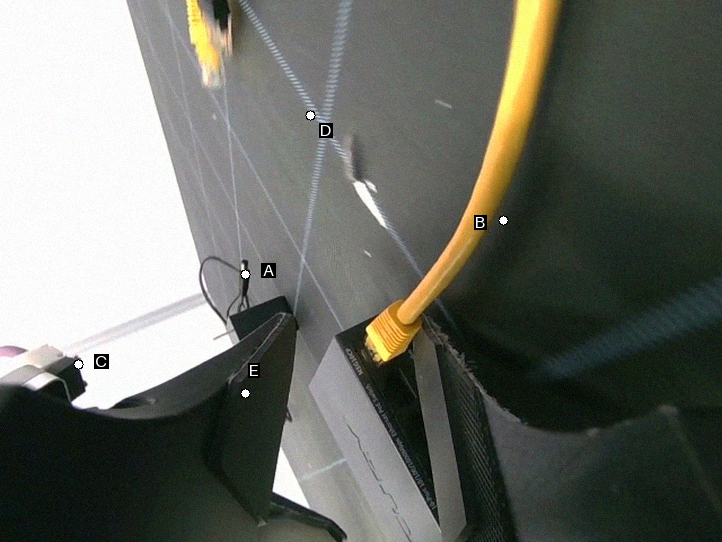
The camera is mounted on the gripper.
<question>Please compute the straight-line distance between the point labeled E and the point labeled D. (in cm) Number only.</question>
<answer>11.7</answer>
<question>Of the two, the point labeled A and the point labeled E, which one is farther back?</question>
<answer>point labeled A</answer>
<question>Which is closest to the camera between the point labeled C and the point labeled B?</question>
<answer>point labeled B</answer>
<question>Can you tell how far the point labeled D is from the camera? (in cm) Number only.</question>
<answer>16.9</answer>
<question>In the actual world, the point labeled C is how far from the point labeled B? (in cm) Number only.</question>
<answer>23.1</answer>
